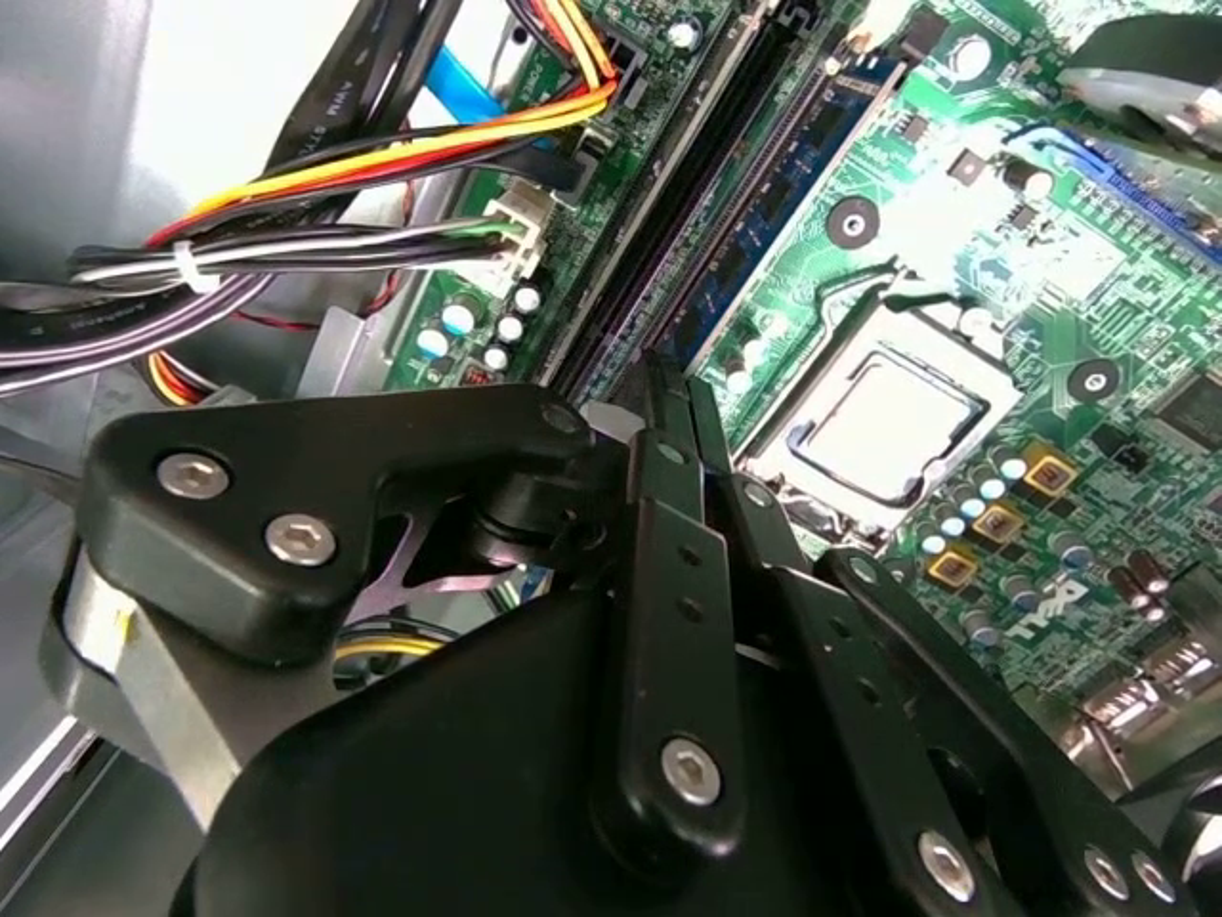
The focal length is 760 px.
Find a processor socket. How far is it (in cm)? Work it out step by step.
Position in the image: (888, 409)
Edges: (817, 503), (952, 333)
Size in pixels = √((952 - 817)² + (503 - 333)²) = 217 px
Actual size ≈ 5.6 cm
Distance = focal length × actual size / size in pixels = 760 × 5.6 / 217 = 19.6 cm
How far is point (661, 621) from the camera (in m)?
0.080
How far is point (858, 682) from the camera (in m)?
0.085
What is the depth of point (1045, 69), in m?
0.154
